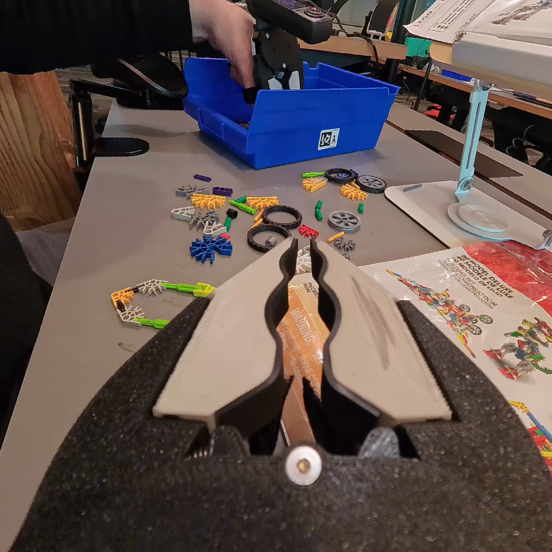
**Depth to the small yellow-grey-green assembly at (150,298), please.
(A) 0.169m (B) 0.244m**
(B)

**If I'm looking through this camera, how far away is the booklet stand at (482,219)?
(A) 0.185m (B) 0.346m (C) 0.099m (D) 0.053m**
(B)

**Range to the point at (411,172)?
(A) 0.879m (B) 0.475m**
(B)

**hey which is further back, the bin at (297,118) or the point at (453,295)
(A) the point at (453,295) (B) the bin at (297,118)**
(B)

**If I'm looking through this camera, how far away is the printed packaging bag at (528,323)?
(A) 0.226m (B) 0.431m**
(A)

